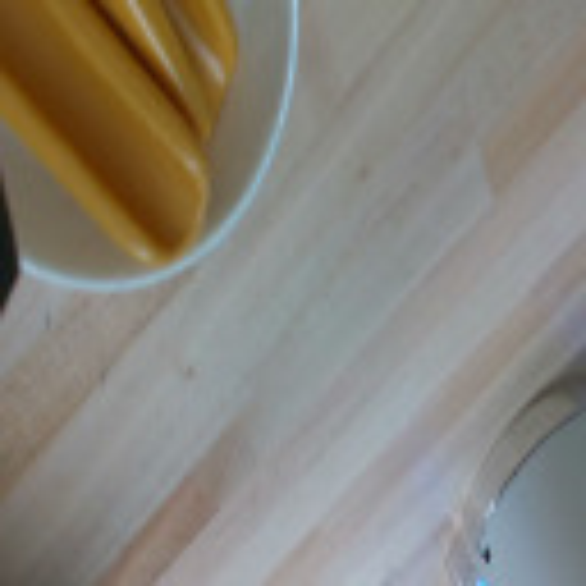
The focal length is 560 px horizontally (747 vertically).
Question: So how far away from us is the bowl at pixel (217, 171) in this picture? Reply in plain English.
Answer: The bowl at pixel (217, 171) sits about 201 mm away.

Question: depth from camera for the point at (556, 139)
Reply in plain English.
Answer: It's roughly 309 mm from the lens.

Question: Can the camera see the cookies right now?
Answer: no

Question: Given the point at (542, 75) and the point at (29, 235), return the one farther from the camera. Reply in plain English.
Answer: The point at (542, 75) sits farther back.

